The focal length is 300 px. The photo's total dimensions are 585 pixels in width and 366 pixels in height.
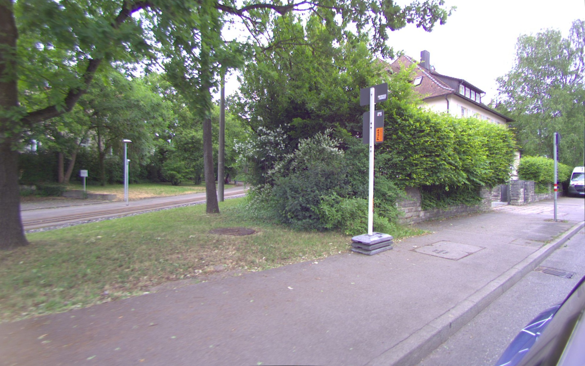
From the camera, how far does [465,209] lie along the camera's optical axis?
1191 centimetres

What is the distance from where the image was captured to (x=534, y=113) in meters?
29.1

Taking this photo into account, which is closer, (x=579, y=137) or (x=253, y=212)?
(x=253, y=212)

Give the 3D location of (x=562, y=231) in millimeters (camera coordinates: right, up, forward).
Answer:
(7160, -1314, 7900)

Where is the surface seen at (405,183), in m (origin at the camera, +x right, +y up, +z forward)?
(3.25, -0.11, 8.43)

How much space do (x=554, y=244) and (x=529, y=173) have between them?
1745cm

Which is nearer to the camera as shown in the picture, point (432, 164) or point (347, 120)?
point (432, 164)

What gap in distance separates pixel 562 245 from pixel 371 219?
14.2 ft

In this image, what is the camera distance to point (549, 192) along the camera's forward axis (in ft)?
73.3

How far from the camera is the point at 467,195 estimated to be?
482 inches

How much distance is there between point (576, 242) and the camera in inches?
287

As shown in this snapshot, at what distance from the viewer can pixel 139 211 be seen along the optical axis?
11818 mm

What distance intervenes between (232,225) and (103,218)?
4.83 metres

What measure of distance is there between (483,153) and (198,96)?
9722 mm

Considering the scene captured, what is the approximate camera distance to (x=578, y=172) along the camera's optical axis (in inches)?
1039

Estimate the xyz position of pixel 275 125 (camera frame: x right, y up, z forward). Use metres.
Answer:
(-0.54, 2.25, 12.99)

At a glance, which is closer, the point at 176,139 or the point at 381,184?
the point at 381,184

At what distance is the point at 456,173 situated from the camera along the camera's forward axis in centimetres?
907

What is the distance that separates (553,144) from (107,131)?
133ft

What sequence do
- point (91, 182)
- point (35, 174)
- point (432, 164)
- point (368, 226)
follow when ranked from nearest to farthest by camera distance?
1. point (368, 226)
2. point (432, 164)
3. point (35, 174)
4. point (91, 182)

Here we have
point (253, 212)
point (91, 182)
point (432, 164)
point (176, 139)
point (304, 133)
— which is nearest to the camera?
point (432, 164)

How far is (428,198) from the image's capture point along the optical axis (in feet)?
31.1

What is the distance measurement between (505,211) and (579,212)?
364cm
